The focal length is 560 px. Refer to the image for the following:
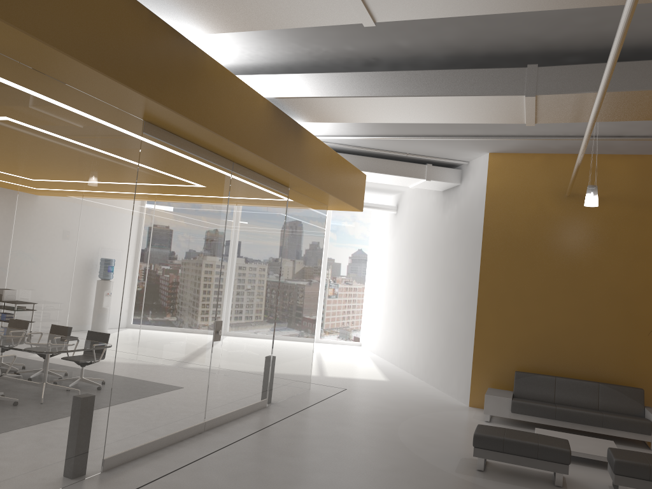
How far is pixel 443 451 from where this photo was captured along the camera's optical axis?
6927mm

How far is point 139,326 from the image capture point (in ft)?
18.1

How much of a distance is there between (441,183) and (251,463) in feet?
23.9

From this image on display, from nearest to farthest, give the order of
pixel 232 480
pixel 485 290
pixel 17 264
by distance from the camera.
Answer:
pixel 17 264
pixel 232 480
pixel 485 290

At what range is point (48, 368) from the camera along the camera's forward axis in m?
4.49

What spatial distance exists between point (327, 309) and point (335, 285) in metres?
0.78

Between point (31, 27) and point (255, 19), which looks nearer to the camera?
point (31, 27)

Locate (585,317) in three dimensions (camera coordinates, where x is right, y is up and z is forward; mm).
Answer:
(4293, -1206, 9342)

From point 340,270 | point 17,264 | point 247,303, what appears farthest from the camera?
point 340,270

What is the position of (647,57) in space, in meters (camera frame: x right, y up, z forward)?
(3.26, 1.90, 5.73)

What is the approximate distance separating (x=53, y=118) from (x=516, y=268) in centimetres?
778

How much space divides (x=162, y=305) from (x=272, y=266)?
2573mm

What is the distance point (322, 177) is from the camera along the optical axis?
334 inches

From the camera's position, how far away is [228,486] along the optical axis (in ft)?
16.7

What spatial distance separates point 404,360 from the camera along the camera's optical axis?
44.2ft

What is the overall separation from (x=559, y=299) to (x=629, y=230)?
157 cm

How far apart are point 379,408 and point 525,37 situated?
5.88 m

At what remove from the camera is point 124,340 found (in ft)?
17.5

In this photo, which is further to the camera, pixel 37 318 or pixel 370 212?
pixel 370 212

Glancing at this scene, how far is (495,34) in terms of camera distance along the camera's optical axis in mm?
5551

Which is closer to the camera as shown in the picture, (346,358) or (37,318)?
(37,318)

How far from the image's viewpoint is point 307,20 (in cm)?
478

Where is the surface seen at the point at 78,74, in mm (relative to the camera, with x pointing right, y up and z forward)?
(-1842, 1268, 4204)
